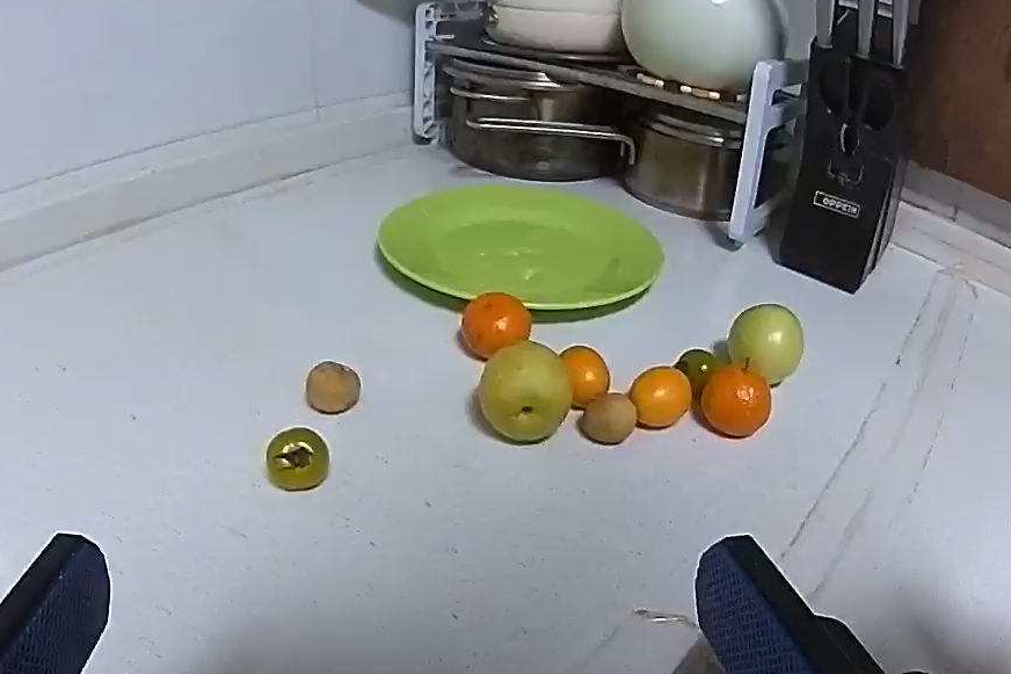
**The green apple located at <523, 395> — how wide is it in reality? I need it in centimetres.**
4.8

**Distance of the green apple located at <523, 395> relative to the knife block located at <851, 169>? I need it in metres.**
0.374

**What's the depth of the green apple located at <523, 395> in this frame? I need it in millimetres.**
347

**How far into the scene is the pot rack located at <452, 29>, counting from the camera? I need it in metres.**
0.752

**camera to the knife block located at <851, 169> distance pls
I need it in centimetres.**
48.6

